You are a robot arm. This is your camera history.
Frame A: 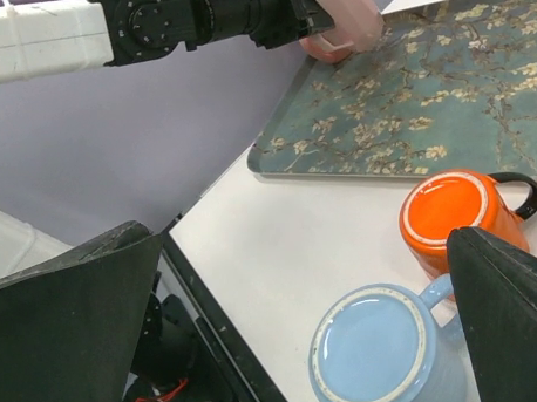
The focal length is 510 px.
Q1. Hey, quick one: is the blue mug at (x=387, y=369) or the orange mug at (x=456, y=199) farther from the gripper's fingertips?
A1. orange mug

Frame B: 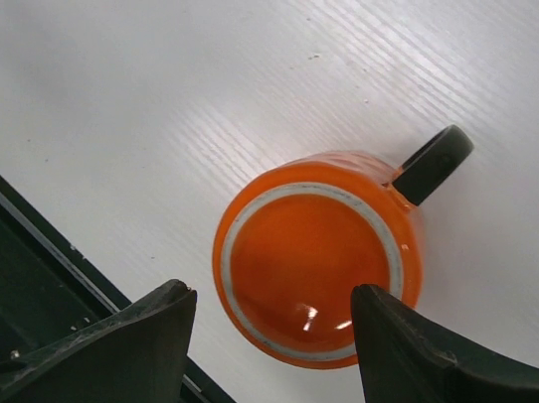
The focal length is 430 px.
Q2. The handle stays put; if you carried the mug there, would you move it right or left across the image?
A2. right

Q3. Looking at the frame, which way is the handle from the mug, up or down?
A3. up

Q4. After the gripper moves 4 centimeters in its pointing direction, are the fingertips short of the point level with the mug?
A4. no

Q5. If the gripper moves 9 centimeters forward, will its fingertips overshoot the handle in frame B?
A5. yes

